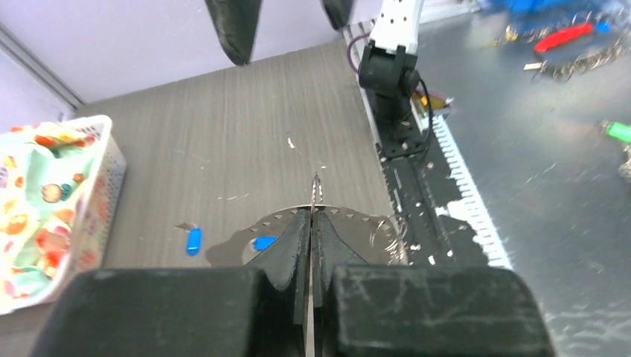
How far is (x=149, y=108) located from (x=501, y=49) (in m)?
0.785

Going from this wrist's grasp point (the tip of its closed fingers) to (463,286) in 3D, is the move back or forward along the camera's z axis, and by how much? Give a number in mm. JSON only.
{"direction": "back", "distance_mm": 116}

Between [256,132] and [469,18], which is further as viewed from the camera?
[469,18]

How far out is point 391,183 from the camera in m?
0.525

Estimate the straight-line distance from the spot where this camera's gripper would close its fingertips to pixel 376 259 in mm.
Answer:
340

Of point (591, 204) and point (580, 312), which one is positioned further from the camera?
point (591, 204)

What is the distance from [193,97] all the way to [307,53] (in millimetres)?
289

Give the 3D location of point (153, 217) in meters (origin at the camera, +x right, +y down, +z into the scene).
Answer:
(-0.295, 0.068, 0.585)

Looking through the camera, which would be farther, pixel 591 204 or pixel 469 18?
pixel 469 18

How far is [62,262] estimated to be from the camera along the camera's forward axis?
0.442 meters

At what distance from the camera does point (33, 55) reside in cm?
73.4

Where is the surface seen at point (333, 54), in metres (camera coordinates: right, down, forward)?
(0.042, -0.288, 0.734)

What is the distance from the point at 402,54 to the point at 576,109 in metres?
0.321

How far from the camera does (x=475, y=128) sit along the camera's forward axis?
547mm

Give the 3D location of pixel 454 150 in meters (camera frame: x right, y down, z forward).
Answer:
(0.231, -0.050, 0.533)

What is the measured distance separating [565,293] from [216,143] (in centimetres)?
61.3

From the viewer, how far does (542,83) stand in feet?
1.866

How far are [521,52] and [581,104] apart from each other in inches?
6.19

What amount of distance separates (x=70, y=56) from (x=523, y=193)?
0.974m

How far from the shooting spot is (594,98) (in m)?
0.530

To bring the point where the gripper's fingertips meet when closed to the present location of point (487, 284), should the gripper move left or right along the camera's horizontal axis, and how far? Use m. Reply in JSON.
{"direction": "right", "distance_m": 0.020}

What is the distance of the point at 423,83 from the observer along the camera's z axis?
582 millimetres

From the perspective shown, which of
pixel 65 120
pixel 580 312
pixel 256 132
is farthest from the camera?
pixel 65 120

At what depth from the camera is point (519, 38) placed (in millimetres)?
638

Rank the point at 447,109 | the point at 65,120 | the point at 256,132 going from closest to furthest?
the point at 447,109, the point at 256,132, the point at 65,120

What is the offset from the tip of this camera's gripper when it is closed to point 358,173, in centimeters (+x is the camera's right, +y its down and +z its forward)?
(7.6, -3.0, 39.9)

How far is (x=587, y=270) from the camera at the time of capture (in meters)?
0.400
